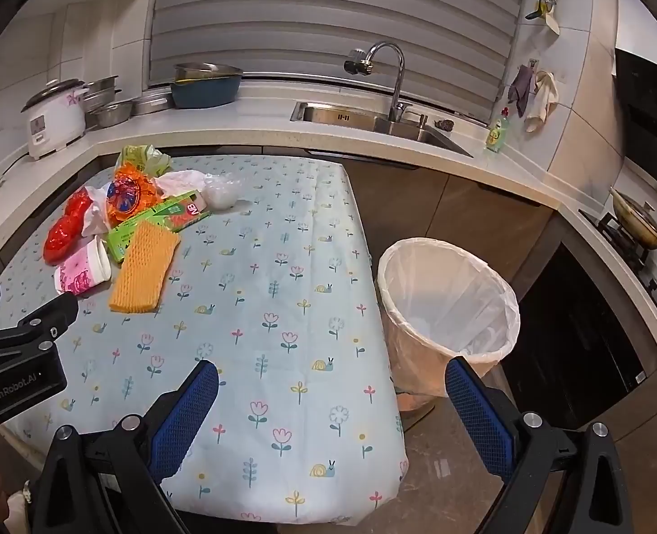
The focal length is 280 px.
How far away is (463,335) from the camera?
48.9cm

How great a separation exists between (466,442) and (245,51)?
181.7cm

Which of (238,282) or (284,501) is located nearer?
(284,501)

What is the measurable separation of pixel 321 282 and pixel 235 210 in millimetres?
204

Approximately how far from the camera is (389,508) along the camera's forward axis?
63.9 centimetres

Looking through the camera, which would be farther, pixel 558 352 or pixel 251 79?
pixel 251 79

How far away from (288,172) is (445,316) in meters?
0.441

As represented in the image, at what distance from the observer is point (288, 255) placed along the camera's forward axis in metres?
0.359

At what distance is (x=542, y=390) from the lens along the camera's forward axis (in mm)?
755

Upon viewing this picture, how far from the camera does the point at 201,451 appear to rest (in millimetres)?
169

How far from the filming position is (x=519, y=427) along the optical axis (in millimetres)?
58

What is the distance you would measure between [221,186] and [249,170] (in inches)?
7.49

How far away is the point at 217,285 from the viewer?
303 millimetres

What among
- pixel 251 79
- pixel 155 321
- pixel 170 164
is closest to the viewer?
pixel 155 321

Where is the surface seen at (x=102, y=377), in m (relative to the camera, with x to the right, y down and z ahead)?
(-0.222, 0.102, 0.190)

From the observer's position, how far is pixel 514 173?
0.784m

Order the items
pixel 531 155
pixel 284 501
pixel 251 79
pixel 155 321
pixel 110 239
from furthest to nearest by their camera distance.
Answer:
pixel 251 79
pixel 531 155
pixel 110 239
pixel 155 321
pixel 284 501

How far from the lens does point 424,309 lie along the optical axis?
1.829 feet

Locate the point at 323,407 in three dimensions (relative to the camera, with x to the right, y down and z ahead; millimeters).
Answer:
(-5, 118, 216)

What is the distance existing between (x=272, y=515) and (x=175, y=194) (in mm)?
459

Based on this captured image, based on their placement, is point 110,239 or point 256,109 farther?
point 256,109

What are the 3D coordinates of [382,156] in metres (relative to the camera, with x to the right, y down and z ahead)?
(0.133, -0.277, 0.657)

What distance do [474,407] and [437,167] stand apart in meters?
0.721
